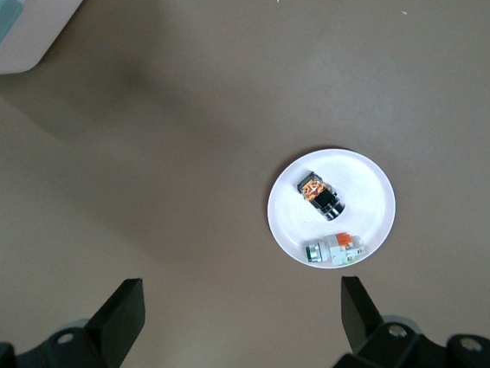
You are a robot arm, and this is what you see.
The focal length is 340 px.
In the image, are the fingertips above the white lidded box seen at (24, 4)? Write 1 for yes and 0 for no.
0
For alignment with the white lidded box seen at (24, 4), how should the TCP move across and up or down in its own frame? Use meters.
0.222 meters to the left, 0.193 meters up
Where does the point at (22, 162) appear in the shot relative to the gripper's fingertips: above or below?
above
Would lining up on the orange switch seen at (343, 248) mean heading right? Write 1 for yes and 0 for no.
1
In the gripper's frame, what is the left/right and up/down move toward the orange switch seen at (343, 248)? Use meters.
0.127 meters to the right, 0.101 meters down
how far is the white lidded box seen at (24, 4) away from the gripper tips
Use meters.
approx. 0.349 meters
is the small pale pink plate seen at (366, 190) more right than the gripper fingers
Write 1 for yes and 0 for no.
1
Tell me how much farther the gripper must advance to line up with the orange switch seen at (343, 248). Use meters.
approx. 0.306 meters
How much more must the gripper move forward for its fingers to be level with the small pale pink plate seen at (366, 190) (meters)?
approx. 0.325 meters
